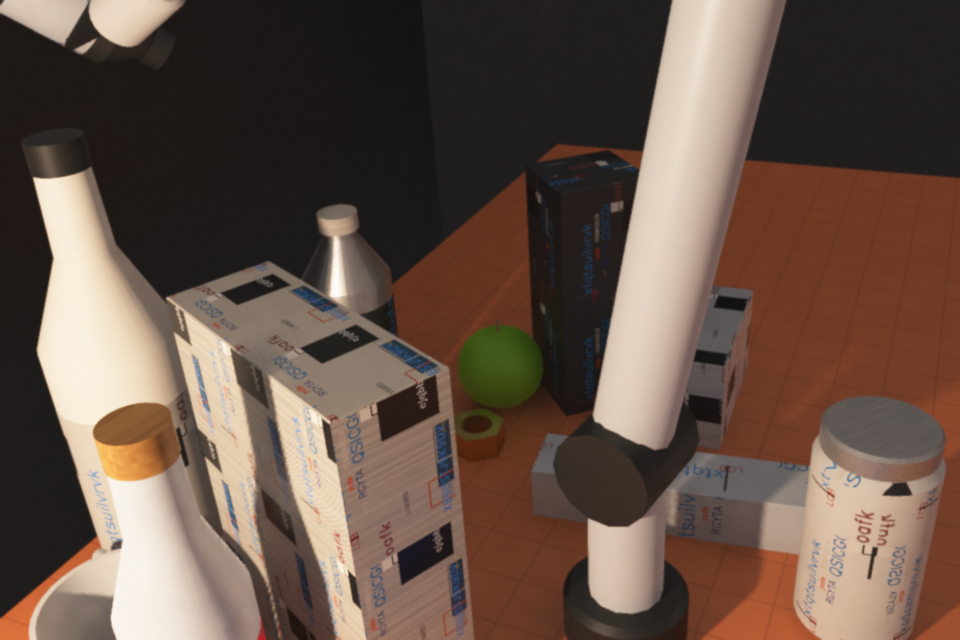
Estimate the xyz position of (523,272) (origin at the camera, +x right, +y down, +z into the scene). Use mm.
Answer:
(46, -50, 1004)

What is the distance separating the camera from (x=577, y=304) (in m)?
0.720

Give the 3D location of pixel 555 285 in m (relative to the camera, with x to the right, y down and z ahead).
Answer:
(0.057, -0.026, 0.723)

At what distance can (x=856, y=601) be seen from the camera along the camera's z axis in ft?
1.697

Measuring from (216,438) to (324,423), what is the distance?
148mm

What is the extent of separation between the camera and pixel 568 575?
564 millimetres

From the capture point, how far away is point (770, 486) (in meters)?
0.613

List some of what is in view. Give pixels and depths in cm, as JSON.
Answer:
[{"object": "box", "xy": [576, 266], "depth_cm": 70.5}]

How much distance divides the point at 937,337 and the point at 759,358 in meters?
0.161

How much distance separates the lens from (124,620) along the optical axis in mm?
397

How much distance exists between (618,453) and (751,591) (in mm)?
186

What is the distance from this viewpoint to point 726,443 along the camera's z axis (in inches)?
28.35

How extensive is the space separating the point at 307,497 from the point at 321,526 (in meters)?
0.014

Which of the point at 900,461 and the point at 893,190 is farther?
the point at 893,190

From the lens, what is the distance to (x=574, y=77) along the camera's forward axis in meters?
2.755

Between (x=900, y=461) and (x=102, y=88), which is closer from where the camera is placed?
(x=900, y=461)

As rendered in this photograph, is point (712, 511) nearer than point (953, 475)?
Yes

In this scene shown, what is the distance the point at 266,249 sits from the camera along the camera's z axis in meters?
1.134
